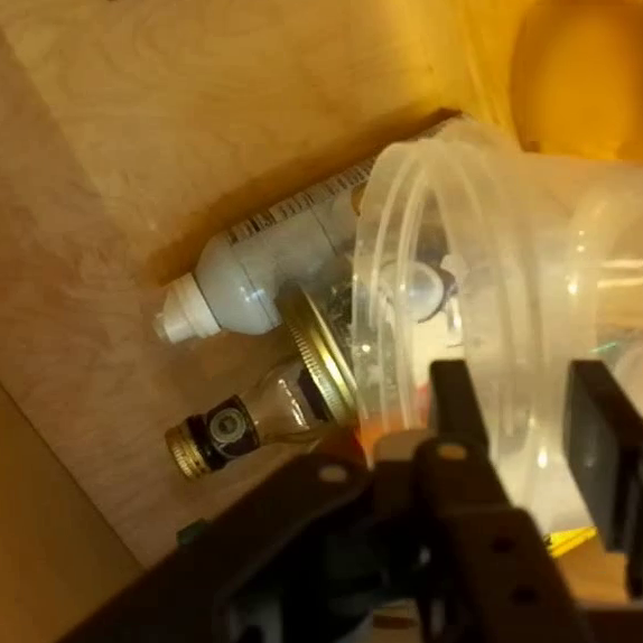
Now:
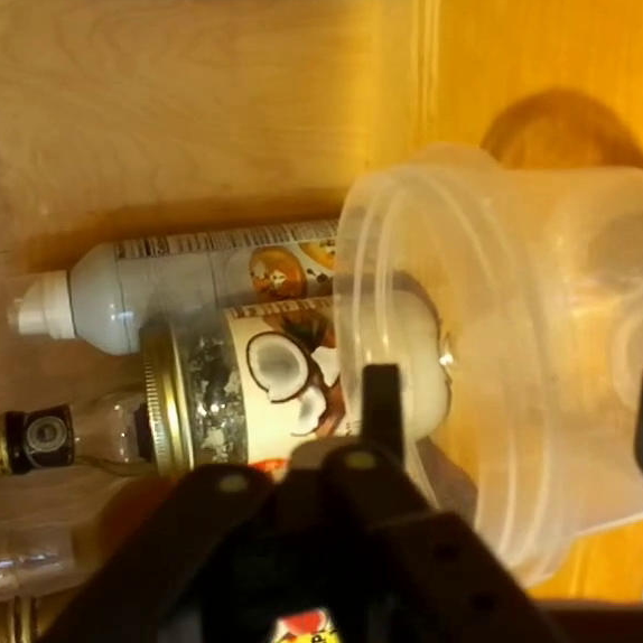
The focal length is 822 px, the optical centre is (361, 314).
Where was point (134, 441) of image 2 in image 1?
[307, 407]
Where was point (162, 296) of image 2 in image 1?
[284, 263]
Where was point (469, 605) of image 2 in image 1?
on the gripper
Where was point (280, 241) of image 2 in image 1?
[374, 173]
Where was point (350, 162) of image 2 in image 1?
[413, 74]
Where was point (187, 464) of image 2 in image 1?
[357, 408]
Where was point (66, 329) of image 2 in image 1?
[210, 326]
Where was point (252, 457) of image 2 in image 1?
[419, 381]
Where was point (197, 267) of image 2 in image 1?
[306, 225]
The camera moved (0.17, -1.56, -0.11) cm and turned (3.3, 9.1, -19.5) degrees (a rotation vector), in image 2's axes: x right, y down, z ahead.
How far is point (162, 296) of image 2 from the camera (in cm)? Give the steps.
In image 1: (284, 263)
Lens distortion: small
Corrected for the turn = (284, 263) rotated by (-3.3, -9.1, 19.5) degrees = (166, 263)
Disparity in y = 263 - 296 = -33 px
Pixels from centre = 263 - 314 = -51 px
Depth = (focal length · move down - pixels from centre · move ahead) / disparity = (822 · (-1.56) - (-51) · (-0.11)) / (-33) = (-1282.32 - 5.61) / (-33) = -1287.93 / (-33) = 39.0 cm
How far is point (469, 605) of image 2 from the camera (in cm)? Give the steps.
In image 1: it moves with the camera, so can't triangulate
Estimated depth ≈ 8.6 cm
